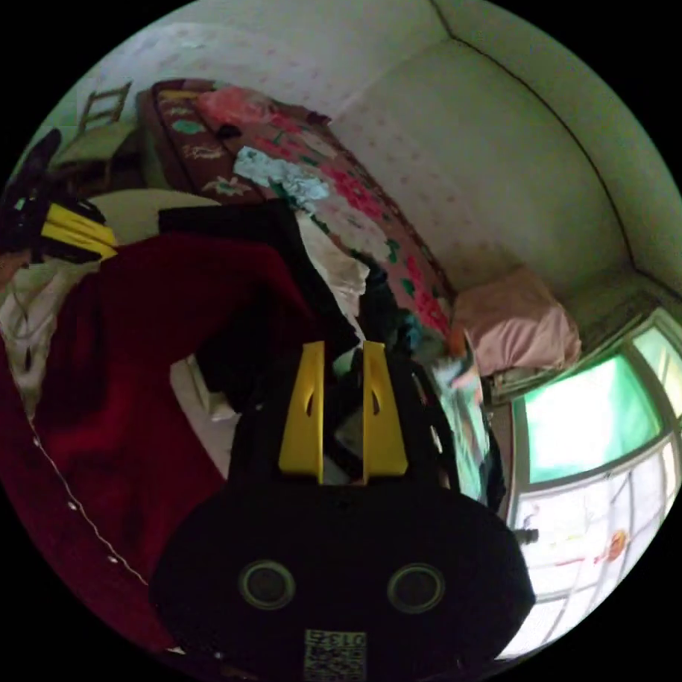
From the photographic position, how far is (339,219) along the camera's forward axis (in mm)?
1157

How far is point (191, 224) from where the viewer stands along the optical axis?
343 mm

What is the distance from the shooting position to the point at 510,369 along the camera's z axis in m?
1.449

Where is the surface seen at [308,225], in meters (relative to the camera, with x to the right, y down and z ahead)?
(-0.137, -0.484, 0.800)

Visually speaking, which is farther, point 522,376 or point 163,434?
point 522,376

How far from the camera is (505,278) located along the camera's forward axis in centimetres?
194.4

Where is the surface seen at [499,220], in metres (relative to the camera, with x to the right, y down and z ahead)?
(1.871, -1.431, 1.822)

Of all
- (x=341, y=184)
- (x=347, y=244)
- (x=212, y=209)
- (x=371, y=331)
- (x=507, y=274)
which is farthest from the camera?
(x=507, y=274)

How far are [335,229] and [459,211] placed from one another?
1994mm

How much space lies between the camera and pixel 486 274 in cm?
218.8

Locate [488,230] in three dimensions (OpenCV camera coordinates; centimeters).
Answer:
(176.2, -133.1, 194.8)

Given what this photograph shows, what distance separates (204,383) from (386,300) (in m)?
0.776

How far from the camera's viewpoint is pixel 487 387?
5.154ft

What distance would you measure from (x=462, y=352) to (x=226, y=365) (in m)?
0.421

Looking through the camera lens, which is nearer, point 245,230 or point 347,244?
point 245,230

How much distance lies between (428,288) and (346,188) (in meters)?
1.117

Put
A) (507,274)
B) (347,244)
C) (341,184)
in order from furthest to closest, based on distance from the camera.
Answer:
(507,274), (341,184), (347,244)

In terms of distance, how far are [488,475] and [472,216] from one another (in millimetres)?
2732

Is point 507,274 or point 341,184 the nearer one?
point 341,184

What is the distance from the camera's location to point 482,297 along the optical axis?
6.271ft

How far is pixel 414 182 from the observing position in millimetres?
2107

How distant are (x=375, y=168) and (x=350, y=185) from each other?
3.704 feet

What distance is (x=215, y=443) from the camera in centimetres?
33.7
